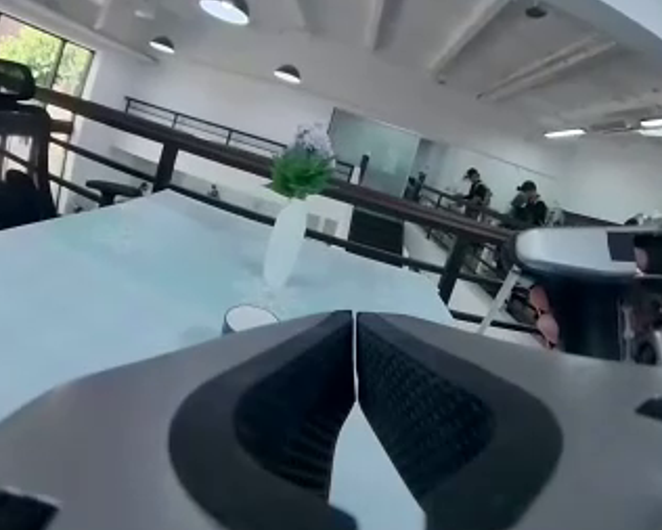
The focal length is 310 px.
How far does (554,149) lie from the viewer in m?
5.030

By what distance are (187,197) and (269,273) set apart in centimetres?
60.8

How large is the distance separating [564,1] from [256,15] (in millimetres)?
5521

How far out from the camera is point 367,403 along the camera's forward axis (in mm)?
120

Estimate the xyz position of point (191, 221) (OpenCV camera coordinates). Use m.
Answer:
(-0.431, -0.118, 0.948)

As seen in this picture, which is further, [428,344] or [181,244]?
[181,244]

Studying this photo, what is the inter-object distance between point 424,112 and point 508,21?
229.7 centimetres

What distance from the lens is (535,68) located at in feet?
11.868

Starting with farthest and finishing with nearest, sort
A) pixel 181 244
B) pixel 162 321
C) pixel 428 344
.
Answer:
pixel 181 244 → pixel 162 321 → pixel 428 344

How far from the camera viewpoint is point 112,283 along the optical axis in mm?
539

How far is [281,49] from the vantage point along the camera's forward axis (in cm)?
484.4

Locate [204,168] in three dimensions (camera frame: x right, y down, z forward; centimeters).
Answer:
(-217.7, -152.7, 502.9)

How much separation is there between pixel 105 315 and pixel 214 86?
6.131 m

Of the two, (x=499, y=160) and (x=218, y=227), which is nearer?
(x=218, y=227)

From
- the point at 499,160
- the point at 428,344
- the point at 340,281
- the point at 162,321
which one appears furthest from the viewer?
the point at 499,160

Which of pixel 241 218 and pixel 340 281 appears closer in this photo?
pixel 340 281

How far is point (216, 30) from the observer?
4.727 meters

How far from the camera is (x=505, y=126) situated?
197.56 inches

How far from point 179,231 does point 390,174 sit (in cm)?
535.1

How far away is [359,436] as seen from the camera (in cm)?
47.0

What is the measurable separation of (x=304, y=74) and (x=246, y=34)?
1.424 meters

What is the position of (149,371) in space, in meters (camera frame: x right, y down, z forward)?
(-0.046, 0.030, 0.081)

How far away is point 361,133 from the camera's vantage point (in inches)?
215.49
